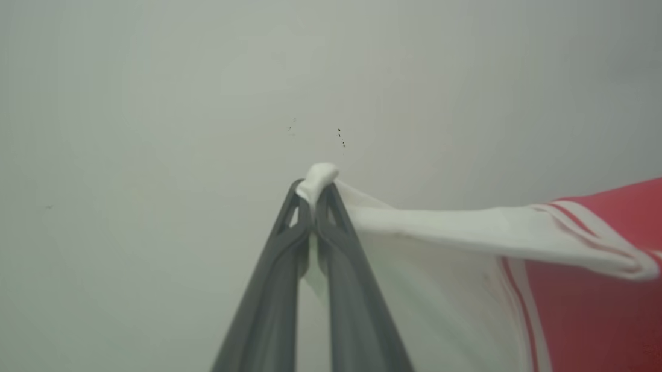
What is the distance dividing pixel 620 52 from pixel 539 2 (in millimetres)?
207

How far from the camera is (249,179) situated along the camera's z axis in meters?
0.482

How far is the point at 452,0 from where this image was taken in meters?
0.527

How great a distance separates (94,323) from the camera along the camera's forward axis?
1.548 feet

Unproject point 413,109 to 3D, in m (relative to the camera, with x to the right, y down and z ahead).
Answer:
(0.152, -0.142, 0.538)

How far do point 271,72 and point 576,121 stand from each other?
634 millimetres

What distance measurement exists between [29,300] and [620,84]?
3.970 ft

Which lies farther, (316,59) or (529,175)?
(529,175)

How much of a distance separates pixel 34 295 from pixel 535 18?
1.025m

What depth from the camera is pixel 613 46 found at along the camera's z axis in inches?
22.58

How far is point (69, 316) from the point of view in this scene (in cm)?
46.3

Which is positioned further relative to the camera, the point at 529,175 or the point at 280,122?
the point at 529,175

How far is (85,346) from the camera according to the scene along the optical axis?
1.550 ft

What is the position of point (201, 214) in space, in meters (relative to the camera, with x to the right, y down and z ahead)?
(-0.211, 0.047, 0.479)

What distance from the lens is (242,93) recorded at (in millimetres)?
464

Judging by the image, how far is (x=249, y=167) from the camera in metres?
0.479

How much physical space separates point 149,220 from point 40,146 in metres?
0.192

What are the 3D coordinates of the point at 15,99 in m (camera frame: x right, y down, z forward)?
(-0.469, -0.126, 0.397)

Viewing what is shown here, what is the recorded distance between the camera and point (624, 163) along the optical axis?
24.82 inches

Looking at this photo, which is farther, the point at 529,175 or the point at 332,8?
the point at 529,175

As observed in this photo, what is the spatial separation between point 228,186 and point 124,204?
15.9cm
